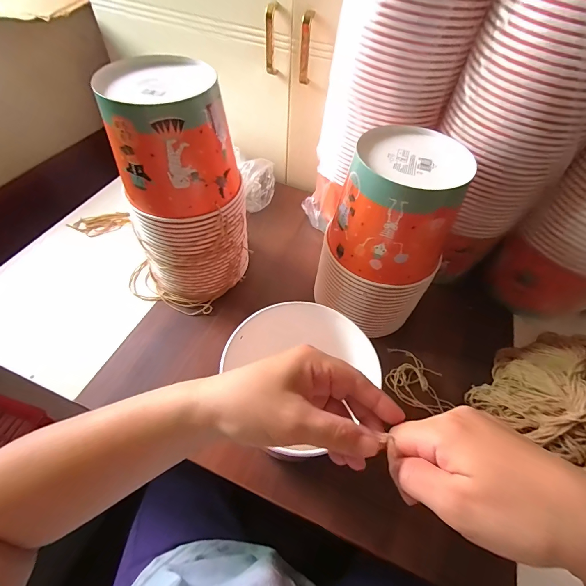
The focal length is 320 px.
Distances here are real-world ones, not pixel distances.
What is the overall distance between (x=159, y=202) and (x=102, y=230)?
309 mm

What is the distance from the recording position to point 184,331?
0.513 m

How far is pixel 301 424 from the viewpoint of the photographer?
7.79 inches

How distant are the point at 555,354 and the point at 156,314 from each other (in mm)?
576

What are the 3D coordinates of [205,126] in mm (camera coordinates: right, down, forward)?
(-98, -188, 365)

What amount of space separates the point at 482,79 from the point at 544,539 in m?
0.417

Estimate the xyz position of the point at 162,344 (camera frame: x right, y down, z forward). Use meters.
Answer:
(-0.202, 0.080, 0.499)

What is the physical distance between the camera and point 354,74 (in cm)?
41.2

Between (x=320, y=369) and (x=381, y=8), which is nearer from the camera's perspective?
(x=320, y=369)

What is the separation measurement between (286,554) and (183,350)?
1.435ft

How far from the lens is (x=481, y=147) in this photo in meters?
0.390

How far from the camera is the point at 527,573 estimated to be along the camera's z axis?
1.136ft

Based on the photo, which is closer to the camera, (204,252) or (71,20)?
(204,252)

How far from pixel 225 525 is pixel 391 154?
2.384ft

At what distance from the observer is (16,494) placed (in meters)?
0.223

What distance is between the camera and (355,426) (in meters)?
0.205

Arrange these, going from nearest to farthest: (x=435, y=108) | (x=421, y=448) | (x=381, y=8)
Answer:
(x=421, y=448)
(x=381, y=8)
(x=435, y=108)

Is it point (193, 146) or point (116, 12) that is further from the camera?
point (116, 12)

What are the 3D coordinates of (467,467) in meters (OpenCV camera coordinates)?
(0.095, 0.095, 0.176)

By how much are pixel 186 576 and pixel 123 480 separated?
274 millimetres

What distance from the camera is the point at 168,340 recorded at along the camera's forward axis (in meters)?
0.502

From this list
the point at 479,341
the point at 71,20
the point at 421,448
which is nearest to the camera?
the point at 421,448

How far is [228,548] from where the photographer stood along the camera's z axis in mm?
494
